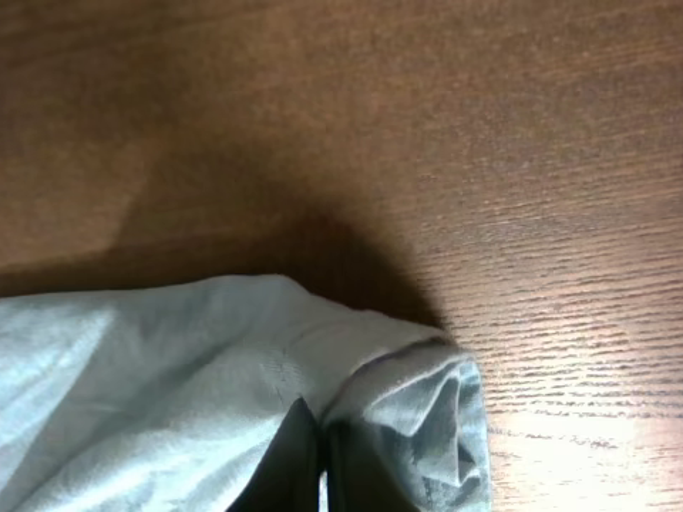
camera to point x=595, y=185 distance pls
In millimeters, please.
149 millimeters
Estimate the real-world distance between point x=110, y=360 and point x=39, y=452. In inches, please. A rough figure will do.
2 inches
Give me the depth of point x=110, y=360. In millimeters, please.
164 millimeters
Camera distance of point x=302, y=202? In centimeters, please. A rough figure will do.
15 centimeters
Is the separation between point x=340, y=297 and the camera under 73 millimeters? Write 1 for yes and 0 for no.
0
